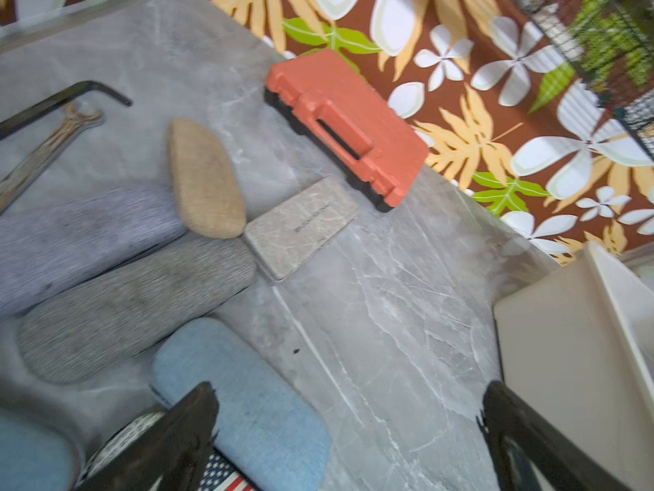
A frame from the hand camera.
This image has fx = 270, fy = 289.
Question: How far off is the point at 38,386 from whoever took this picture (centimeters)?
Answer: 20.2 cm.

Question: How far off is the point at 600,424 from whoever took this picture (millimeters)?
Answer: 268 mm.

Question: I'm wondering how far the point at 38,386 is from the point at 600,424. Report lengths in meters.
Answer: 0.494 m.

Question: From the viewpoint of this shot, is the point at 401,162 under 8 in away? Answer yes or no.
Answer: No.

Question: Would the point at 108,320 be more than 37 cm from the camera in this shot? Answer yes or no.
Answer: No.

